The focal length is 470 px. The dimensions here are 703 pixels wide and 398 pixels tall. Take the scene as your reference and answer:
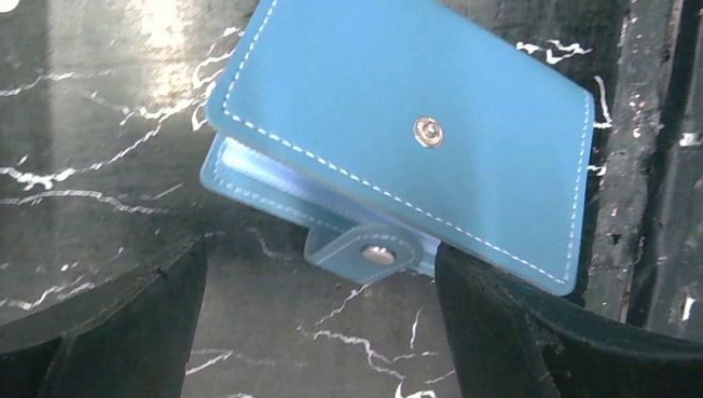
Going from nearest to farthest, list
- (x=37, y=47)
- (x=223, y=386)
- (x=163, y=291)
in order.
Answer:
1. (x=163, y=291)
2. (x=37, y=47)
3. (x=223, y=386)

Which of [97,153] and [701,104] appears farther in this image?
[701,104]

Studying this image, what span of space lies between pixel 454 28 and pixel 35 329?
0.125 m

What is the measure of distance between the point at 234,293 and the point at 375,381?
67 millimetres

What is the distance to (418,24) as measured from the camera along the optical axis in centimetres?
13.1

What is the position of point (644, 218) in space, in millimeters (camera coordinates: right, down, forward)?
(121, 8, 198)

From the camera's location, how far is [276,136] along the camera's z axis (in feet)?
0.346

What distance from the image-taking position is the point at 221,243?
0.159 metres

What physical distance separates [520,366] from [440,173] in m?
0.051

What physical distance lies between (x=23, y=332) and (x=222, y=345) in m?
0.101

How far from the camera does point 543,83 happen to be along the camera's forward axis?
0.475 feet

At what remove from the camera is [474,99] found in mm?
132

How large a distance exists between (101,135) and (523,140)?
12.8 cm

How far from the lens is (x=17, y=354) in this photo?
5.8 cm

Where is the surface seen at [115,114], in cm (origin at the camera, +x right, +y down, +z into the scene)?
(-7.4, -2.6, 14.1)

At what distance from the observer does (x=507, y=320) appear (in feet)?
0.308

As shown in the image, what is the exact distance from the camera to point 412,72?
12.6 centimetres

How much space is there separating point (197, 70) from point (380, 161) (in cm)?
6.9

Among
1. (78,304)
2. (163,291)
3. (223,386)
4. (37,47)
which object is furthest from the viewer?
(223,386)

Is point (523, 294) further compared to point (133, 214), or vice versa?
point (133, 214)

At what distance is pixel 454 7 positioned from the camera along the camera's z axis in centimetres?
15.4

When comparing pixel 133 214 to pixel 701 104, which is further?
pixel 701 104

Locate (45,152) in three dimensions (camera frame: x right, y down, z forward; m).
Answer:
(-0.096, -0.015, 0.140)
